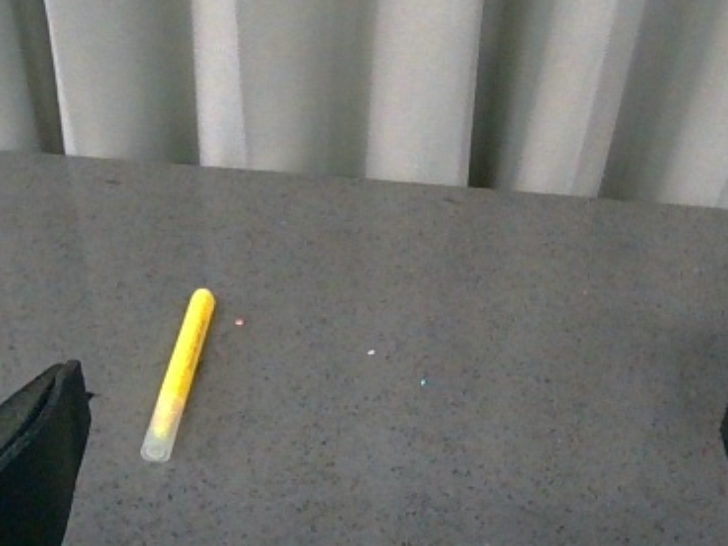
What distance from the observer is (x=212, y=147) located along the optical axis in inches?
26.81

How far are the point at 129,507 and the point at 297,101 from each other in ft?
1.242

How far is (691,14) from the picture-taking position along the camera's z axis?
0.618 metres

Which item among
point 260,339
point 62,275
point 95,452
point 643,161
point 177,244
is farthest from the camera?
point 643,161

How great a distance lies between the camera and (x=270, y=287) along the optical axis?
21.26 inches

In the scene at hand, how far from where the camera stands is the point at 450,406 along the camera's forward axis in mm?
459

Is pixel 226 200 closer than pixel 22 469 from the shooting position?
No

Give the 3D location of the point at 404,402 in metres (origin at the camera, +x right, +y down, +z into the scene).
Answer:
(0.023, 0.074, 0.459)

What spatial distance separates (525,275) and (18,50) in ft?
1.517

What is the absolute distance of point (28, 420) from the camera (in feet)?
0.275

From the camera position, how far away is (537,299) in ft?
1.809

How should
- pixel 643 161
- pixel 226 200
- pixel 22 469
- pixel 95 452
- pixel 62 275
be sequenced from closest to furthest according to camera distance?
pixel 22 469 → pixel 95 452 → pixel 62 275 → pixel 226 200 → pixel 643 161

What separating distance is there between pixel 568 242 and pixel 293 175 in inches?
9.25

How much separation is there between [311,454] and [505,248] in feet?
0.829

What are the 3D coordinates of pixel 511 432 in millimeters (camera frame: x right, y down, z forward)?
(81, 88, 447)

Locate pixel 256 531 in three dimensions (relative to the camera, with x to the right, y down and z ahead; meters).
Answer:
(-0.051, 0.122, 0.379)

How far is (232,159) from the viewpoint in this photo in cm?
67.6

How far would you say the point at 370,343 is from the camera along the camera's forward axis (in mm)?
500

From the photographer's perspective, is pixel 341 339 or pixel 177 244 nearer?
pixel 341 339

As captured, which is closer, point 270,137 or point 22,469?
point 22,469

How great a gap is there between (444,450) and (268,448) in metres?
0.094

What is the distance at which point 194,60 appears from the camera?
641mm

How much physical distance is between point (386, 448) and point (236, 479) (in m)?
0.082
